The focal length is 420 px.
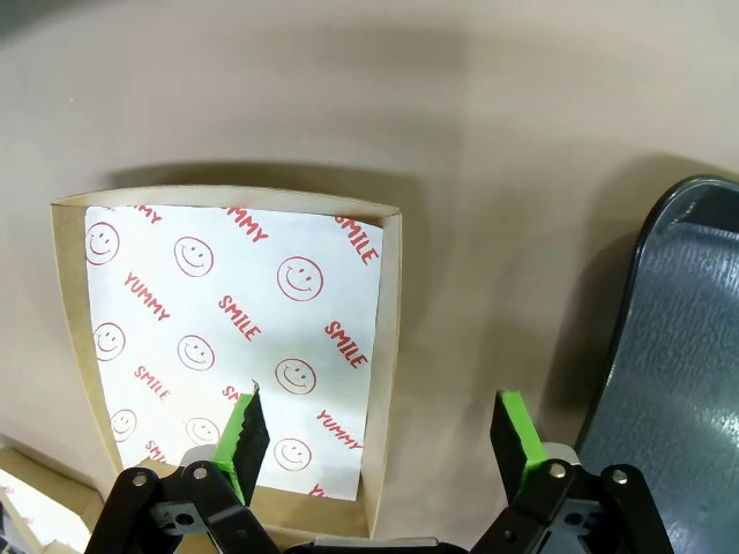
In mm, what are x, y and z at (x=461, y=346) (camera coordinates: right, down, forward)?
(36, 24, 161)

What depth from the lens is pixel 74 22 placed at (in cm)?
12.6

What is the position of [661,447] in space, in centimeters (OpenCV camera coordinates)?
(14.6, 8.1, 16.4)

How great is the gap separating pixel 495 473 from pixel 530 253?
11.0 cm

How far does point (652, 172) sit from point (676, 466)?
0.157m

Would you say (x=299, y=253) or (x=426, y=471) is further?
(x=426, y=471)

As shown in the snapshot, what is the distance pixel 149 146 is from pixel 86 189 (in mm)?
42

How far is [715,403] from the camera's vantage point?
15.4 cm

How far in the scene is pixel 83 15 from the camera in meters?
0.125

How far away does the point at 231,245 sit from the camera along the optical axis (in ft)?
0.502

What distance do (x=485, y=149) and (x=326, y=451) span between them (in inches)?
5.77

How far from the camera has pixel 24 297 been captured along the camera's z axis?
0.179 m

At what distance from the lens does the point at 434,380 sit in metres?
0.168

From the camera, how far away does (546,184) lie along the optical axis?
13.7 centimetres

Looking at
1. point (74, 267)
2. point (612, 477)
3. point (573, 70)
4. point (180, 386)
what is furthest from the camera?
point (180, 386)

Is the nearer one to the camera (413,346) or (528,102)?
(528,102)

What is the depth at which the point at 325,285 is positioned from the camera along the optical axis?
15.7cm

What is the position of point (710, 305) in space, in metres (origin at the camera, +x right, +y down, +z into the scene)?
(0.148, 0.008, 0.139)

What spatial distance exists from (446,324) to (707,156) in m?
0.130

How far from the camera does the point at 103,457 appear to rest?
0.215 meters

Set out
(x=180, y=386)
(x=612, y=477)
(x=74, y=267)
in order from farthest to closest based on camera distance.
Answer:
(x=180, y=386) → (x=74, y=267) → (x=612, y=477)

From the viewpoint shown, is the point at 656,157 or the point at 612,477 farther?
the point at 656,157

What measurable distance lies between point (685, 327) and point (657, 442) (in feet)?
0.209
